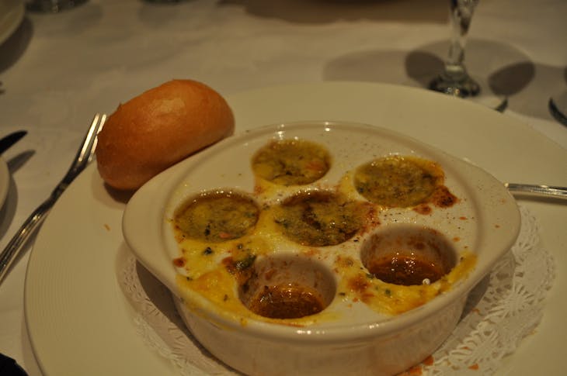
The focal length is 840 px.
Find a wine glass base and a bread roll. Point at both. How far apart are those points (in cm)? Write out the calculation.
Wine glass base: pixel (465, 90), depth ≈ 59.8 cm
Bread roll: pixel (160, 131), depth ≈ 47.2 cm
Gap across the image ≈ 20.2 cm
Depth gap = 59.8 − 47.2 = 12.6 cm
Distance = √(gap across the image² + depth gap²) = √(20.2² + 12.6²) = 23.8 cm
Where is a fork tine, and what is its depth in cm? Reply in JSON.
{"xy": [85, 148], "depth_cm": 53.0}
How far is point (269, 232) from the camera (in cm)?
43.5
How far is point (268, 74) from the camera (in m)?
0.63
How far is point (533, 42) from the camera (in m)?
0.64
